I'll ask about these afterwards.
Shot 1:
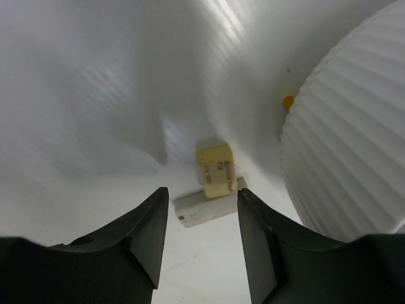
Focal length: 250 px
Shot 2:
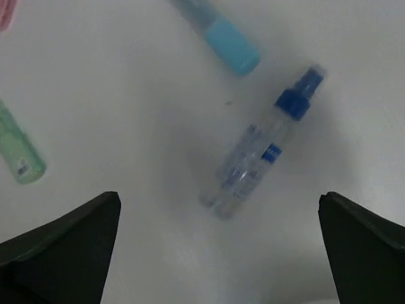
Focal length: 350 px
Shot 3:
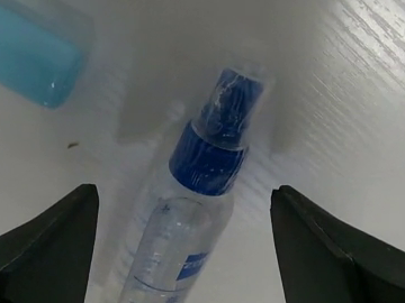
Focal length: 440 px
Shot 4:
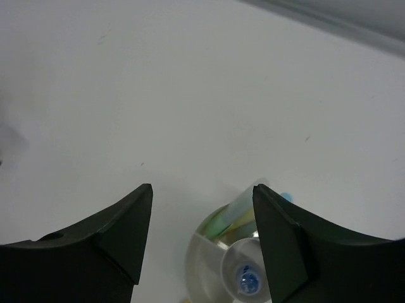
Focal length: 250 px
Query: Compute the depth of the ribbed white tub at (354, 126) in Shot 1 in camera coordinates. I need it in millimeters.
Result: Looks like 85 mm.
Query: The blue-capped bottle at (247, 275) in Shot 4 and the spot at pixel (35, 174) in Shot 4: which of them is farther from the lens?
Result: the spot at pixel (35, 174) in Shot 4
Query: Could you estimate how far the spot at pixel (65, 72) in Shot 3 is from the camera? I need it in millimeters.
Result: I'd say 139 mm.
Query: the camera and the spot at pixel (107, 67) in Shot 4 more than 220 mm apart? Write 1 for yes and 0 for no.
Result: 1
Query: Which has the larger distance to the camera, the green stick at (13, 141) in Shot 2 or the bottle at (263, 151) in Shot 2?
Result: Farther: the green stick
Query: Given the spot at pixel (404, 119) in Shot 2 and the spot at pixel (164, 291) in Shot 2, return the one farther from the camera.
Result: That's the spot at pixel (164, 291) in Shot 2.
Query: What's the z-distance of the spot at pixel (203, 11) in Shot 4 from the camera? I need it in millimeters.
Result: Looks like 527 mm.
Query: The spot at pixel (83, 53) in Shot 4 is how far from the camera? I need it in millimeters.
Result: It's about 532 mm away.
